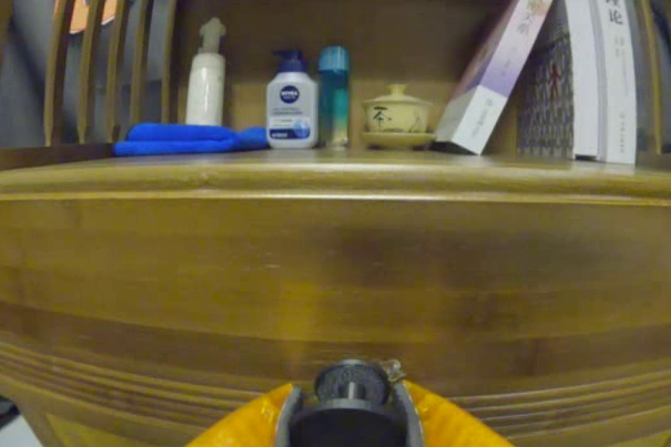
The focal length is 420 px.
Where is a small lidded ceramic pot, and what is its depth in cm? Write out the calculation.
Pixel: (396, 115)
Opposite edges: (363, 116), (429, 116)
Size in the image = 429 − 363 = 66 px
Real size ≈ 7.1 cm
Depth = focal length × real size ÷ size in the image = 420 × 7.1 ÷ 66 = 45.2 cm
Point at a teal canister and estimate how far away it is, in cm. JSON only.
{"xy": [334, 92], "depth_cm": 46.6}
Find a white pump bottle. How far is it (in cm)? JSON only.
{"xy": [205, 77], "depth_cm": 45.0}
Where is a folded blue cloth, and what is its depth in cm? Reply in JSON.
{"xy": [186, 137], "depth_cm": 37.6}
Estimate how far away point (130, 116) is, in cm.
40.6
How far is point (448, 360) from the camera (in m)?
0.168
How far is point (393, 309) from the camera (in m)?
0.163
